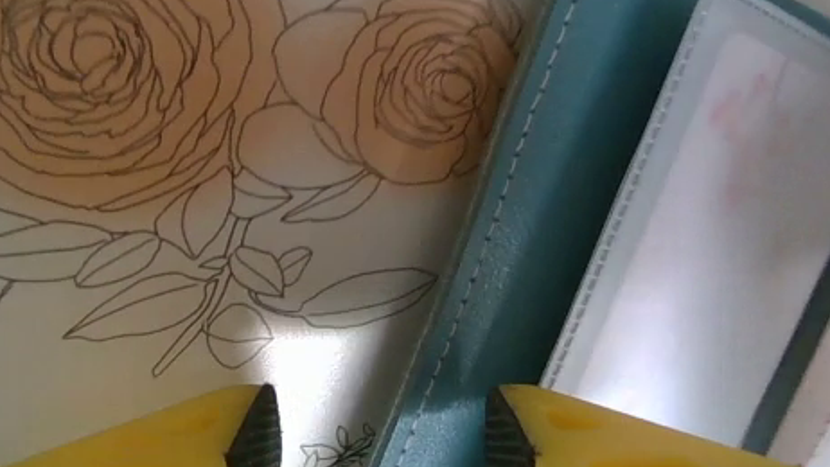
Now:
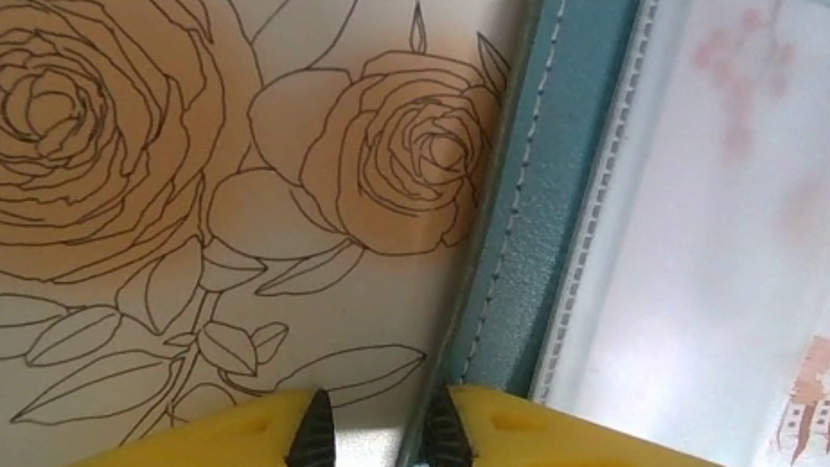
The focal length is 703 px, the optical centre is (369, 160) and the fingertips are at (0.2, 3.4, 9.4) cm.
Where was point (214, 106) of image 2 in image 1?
[242, 46]
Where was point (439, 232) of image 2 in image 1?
[449, 163]
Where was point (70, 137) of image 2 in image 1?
[111, 75]
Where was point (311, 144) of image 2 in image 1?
[331, 80]
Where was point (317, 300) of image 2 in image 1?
[337, 226]
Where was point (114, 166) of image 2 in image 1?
[151, 102]
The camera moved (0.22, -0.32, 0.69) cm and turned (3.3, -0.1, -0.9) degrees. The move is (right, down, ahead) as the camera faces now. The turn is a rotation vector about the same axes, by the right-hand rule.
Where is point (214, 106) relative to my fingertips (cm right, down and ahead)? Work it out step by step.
In image 1: (242, 46)
Lens distortion: small
Without the rotation = (242, 46) rotated by (-3.3, 0.1, 0.9) degrees = (246, 85)
Disparity in x = 246 − 214 = 32 px
Pixels from centre = 246 − 369 = -123 px
Depth = (focal length × move right − pixels from centre × move ahead) ÷ disparity = (703 × 0.22 − (-123) × 0.69) ÷ 32 = (154.66 − (-84.87)) ÷ 32 = 239.53 ÷ 32 = 7.5 cm
Right of the camera = (x − centre x) × depth ÷ focal length = (214 − 369) × 7.5 ÷ 703 = -1.7 cm
Down from the camera = (y − centre y) × depth ÷ focal length = (106 − 160) × 7.5 ÷ 703 = -0.6 cm
Offset = (right, down, depth) − fingertips = (-1.7, -0.6, 7.5) − (0.2, 3.4, 9.4) = (-1.9, -4.0, -1.9) cm
Between the fingers? no
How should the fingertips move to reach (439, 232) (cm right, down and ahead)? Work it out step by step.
In image 1: (449, 163)
Lens distortion: small
Without the rotation = (449, 163) rotated by (-3.3, 0.1, 0.9) degrees = (450, 205)
Disparity in y = 205 − 232 = -27 px
Pixels from centre = 205 − 160 = 45 px
Depth = (focal length × move down − pixels from centre × move ahead) ÷ disparity = (703 × (-0.32) − 45 × 0.69) ÷ (-27) = (-224.96 − 31.05) ÷ (-27) = -256.01 ÷ (-27) = 9.5 cm
Right of the camera = (x − centre x) × depth ÷ focal length = (439 − 369) × 9.5 ÷ 703 = 0.9 cm
Down from the camera = (y − centre y) × depth ÷ focal length = (232 − 160) × 9.5 ÷ 703 = 1.0 cm
Offset = (right, down, depth) − fingertips = (0.9, 1.0, 9.5) − (0.2, 3.4, 9.4) = (0.7, -2.4, 0.1) cm
Between the fingers? no
